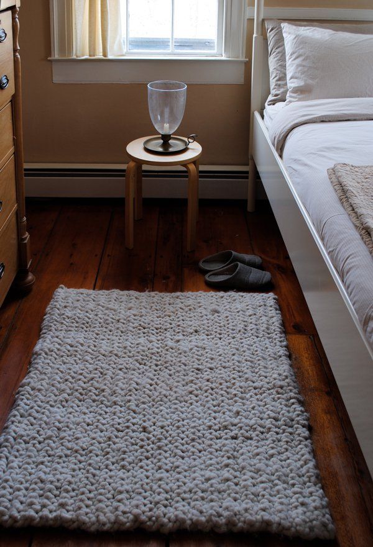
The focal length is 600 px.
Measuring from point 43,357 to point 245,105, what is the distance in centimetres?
169

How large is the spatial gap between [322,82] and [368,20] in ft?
1.78

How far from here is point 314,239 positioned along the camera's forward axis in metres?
1.64

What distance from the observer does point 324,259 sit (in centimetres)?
154

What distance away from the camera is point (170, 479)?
4.62 ft

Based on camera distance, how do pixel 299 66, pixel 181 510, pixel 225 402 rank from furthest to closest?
pixel 299 66
pixel 225 402
pixel 181 510

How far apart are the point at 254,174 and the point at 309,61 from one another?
62 cm

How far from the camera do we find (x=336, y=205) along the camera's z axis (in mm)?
1594

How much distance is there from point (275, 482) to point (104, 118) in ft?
6.68

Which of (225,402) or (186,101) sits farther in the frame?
(186,101)

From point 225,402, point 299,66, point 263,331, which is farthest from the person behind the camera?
point 299,66

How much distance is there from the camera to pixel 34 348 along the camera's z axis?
73.2 inches

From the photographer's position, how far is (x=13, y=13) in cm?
188

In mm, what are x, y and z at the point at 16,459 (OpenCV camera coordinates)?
(-414, 455, 1451)

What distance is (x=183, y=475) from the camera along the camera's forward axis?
1.42 meters

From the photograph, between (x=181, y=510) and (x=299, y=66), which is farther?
(x=299, y=66)

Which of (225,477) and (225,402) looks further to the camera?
(225,402)

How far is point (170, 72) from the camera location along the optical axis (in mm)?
2799

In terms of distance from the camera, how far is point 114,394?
5.55 ft

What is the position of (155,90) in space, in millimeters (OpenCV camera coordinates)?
(-126, -736, 2391)

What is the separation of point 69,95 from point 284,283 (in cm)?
140

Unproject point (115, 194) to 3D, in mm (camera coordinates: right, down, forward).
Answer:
(-356, -401, 3004)

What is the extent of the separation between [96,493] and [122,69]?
6.70ft
